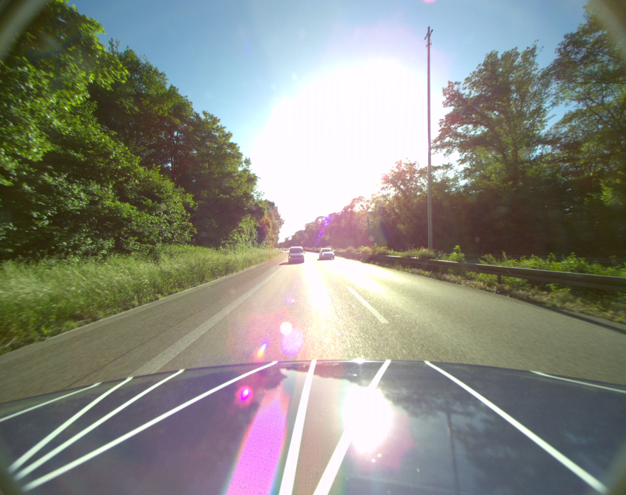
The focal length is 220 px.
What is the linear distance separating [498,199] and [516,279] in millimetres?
29290

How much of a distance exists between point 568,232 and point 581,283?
21.7 meters

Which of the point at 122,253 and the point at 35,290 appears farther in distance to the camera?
the point at 122,253

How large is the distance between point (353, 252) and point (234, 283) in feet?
70.4

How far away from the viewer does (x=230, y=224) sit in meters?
25.2

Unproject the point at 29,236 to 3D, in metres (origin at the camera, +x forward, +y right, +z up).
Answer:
(6.97, -9.02, 0.44)

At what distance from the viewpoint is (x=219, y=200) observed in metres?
23.8

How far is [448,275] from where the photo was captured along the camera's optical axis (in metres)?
9.80

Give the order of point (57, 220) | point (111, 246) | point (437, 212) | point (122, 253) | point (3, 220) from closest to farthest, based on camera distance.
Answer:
point (3, 220), point (57, 220), point (111, 246), point (122, 253), point (437, 212)

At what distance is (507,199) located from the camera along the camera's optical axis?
25019mm

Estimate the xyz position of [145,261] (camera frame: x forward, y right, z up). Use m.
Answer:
(10.86, -8.36, -0.56)

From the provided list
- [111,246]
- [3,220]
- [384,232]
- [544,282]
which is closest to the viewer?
[544,282]

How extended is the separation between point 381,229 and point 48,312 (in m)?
60.9

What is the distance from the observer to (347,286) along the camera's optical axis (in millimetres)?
9587

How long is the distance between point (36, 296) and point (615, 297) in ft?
39.1

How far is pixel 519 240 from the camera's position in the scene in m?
24.8

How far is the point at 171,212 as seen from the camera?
46.1 ft

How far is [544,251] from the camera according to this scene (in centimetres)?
2218

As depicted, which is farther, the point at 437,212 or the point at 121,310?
the point at 437,212

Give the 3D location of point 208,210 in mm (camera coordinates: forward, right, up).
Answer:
(24704, -11868, 4372)

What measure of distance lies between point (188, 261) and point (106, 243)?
134 inches

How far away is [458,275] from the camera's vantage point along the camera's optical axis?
9.32 meters

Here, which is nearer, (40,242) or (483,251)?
(40,242)
